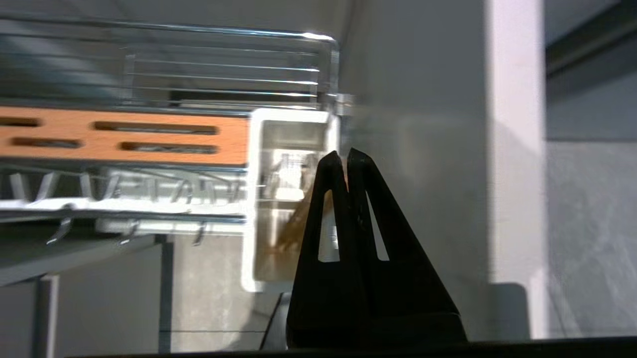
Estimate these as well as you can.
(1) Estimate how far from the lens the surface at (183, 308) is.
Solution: 790 mm
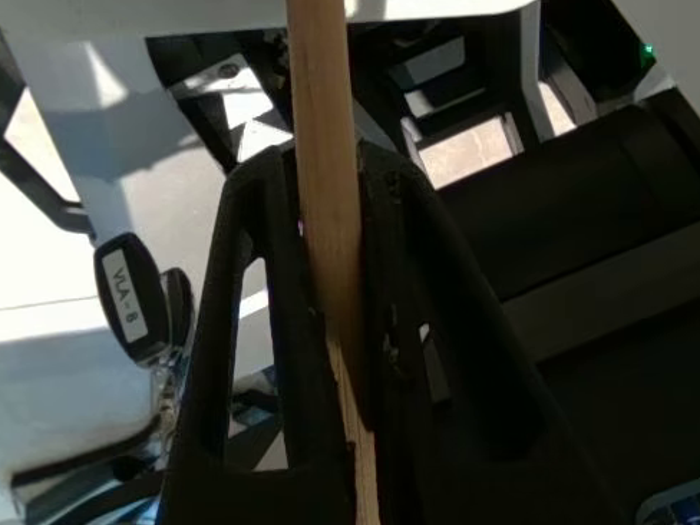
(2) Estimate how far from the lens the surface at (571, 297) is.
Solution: 345 mm
